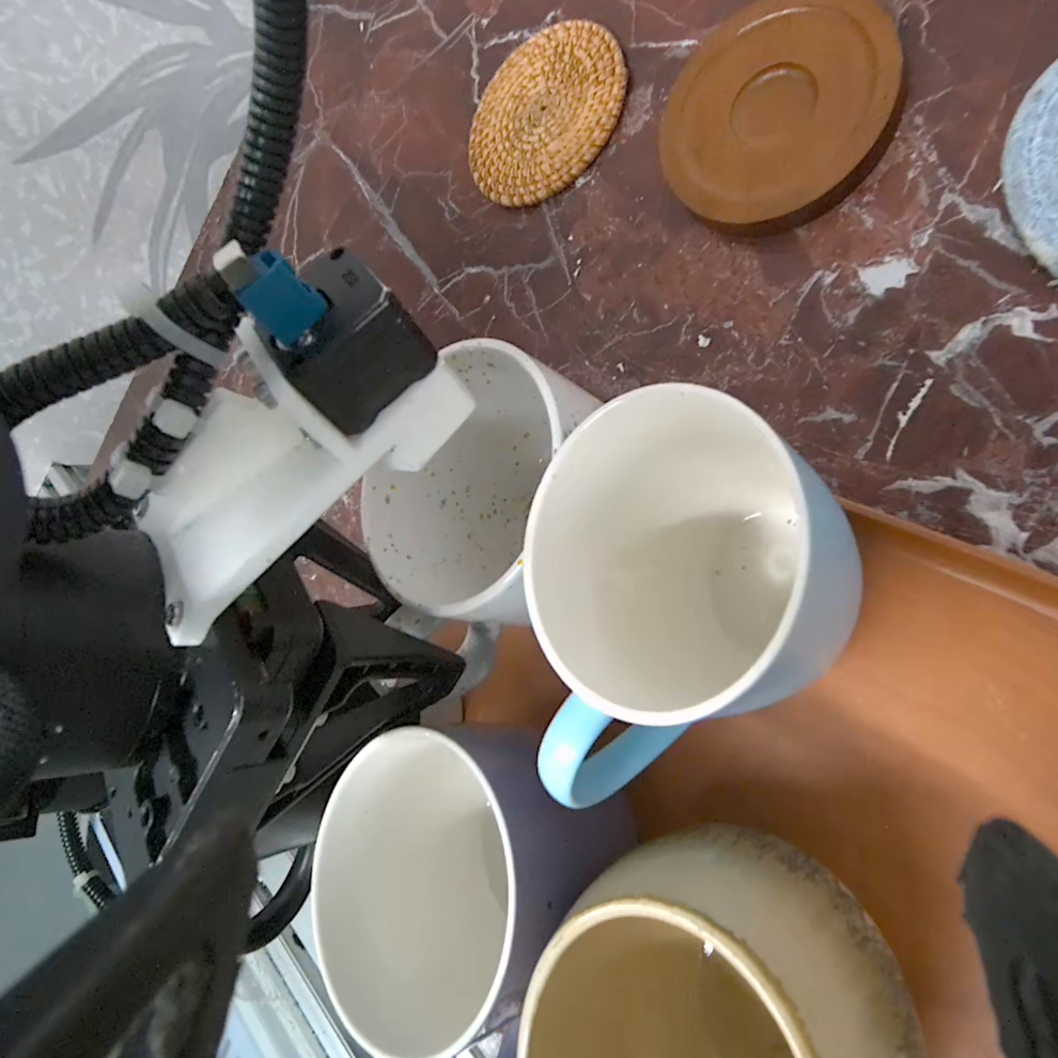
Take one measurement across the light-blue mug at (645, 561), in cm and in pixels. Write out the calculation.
True span: about 8.3 cm
Opposite edges: (573, 432), (730, 714)
Span in the image = sqrt((730 - 573)^2 + (714 - 432)^2) = 323 px
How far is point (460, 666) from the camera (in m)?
0.255
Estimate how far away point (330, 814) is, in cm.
24.5
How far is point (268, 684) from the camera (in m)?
0.169
